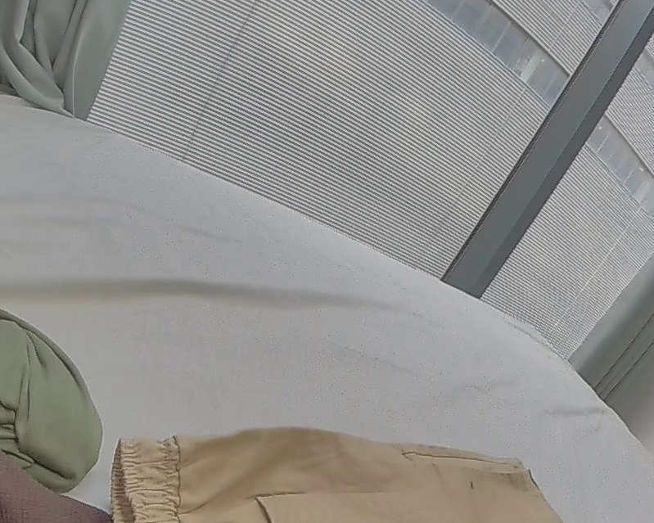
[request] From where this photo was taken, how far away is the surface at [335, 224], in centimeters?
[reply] 137.6 cm.
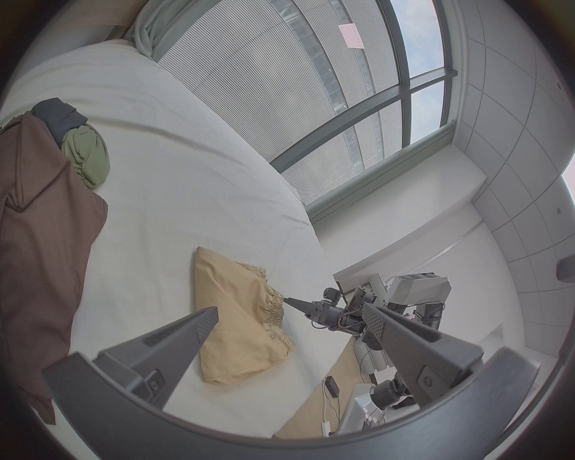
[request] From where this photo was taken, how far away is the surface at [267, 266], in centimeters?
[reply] 50.1 cm.
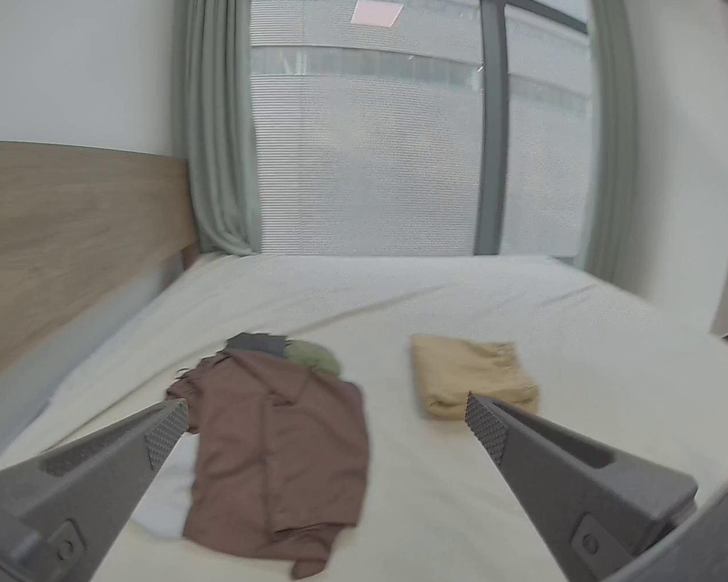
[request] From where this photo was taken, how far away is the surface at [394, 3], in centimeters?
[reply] 119.6 cm.
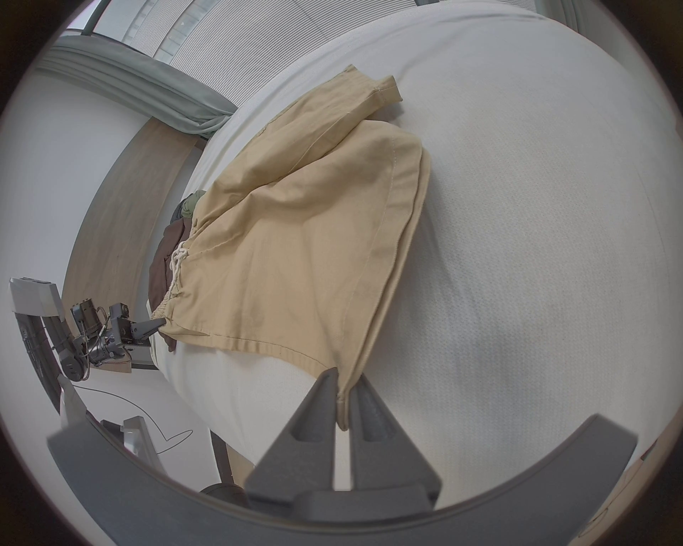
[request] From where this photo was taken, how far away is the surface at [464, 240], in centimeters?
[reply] 9.8 cm.
